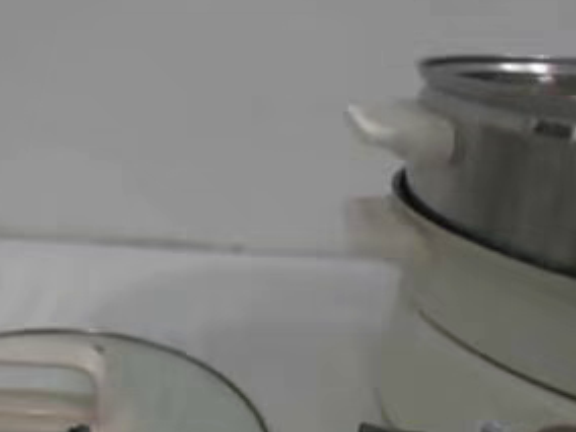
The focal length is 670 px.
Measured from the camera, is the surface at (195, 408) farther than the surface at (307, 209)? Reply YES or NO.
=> NO.
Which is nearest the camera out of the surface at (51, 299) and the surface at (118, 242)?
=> The surface at (51, 299).
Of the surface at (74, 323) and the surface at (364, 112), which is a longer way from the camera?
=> The surface at (74, 323).
